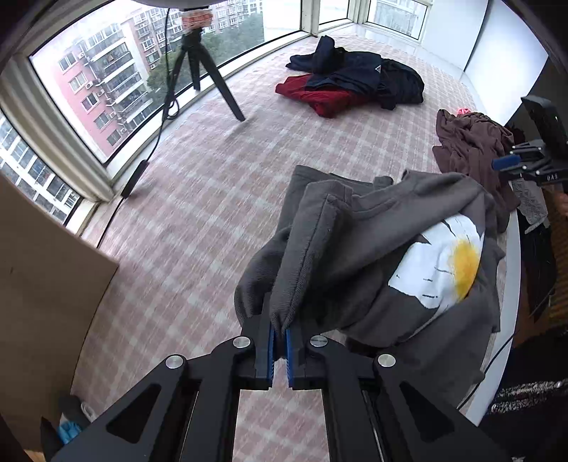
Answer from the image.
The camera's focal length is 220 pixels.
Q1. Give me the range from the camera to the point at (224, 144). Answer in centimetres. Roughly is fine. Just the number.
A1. 32

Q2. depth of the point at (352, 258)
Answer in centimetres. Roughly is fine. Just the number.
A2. 11

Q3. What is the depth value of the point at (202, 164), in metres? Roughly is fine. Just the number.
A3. 0.31

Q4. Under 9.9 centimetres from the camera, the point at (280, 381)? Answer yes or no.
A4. No.

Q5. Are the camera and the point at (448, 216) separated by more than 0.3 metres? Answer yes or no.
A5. No.

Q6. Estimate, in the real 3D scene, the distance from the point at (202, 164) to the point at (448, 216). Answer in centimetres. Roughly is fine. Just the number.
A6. 32

